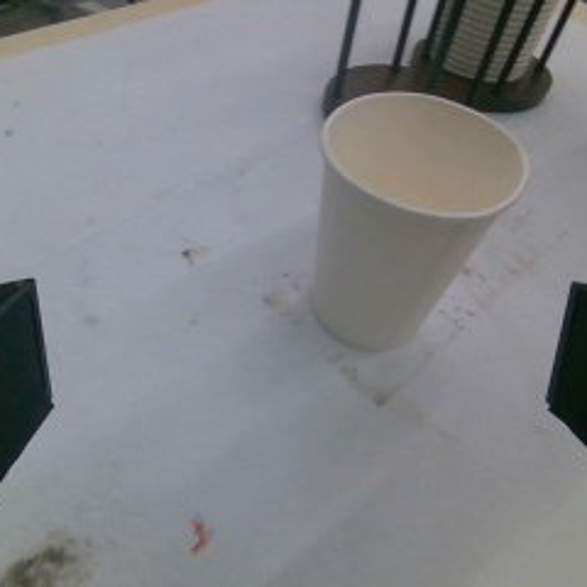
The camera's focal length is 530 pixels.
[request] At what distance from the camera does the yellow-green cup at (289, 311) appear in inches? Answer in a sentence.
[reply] I can't spot any yellow-green cup.
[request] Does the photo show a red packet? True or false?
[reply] False.
